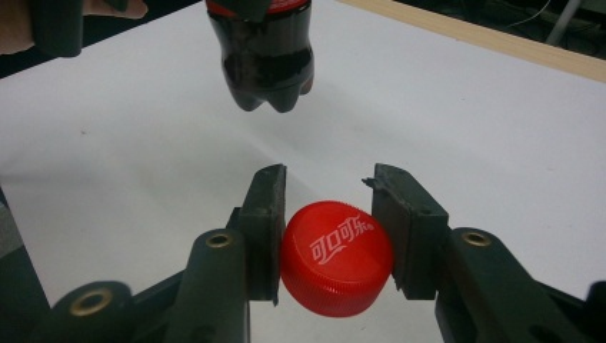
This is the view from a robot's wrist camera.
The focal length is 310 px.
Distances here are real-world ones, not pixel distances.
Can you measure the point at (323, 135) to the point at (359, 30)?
roughly 21.8 centimetres
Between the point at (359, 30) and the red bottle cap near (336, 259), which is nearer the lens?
the red bottle cap near (336, 259)
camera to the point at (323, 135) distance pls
roughly 30.3 centimetres
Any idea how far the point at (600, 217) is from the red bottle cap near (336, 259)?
roughly 25.8 centimetres
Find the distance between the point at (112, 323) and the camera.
roughly 5.1 centimetres
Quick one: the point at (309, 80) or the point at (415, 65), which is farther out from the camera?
the point at (415, 65)
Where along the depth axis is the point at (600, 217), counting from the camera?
roughly 22.7 centimetres
